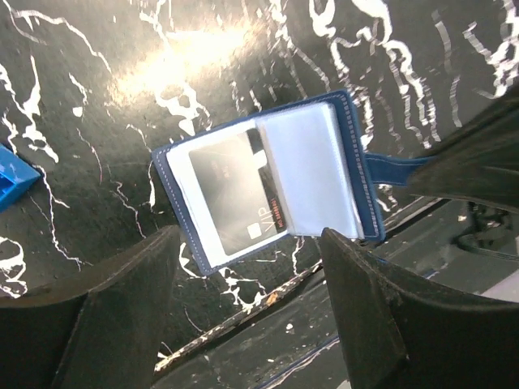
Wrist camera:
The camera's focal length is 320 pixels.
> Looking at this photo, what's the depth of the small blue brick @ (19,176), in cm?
17.8 centimetres
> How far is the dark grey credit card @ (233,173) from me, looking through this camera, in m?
0.237 metres
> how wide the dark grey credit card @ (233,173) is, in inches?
2.1 inches
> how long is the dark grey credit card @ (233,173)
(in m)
0.084 metres
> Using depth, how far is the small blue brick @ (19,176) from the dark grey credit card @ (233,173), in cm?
13.2 centimetres
